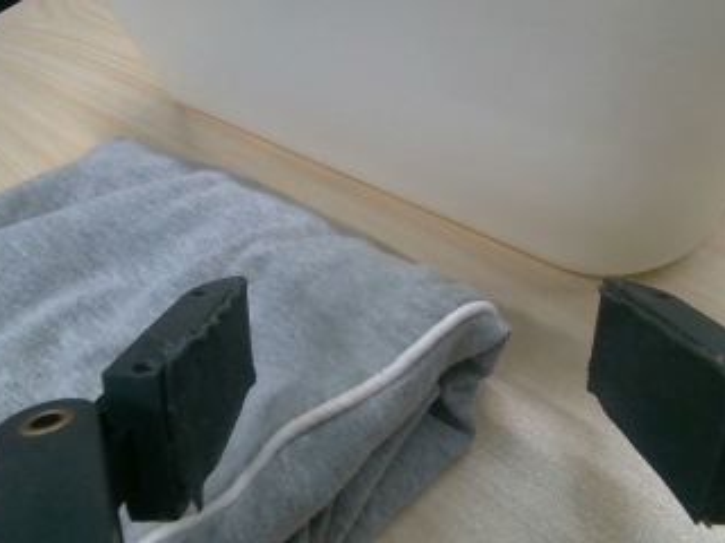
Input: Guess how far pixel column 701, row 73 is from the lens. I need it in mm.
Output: 72 mm
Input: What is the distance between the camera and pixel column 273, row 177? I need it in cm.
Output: 20.7 cm
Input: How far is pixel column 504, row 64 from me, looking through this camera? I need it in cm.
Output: 8.7 cm
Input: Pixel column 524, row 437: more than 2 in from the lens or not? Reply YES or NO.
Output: YES
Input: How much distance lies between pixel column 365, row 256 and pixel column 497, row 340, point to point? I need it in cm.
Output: 5.9 cm
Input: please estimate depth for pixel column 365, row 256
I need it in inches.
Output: 6.4 in
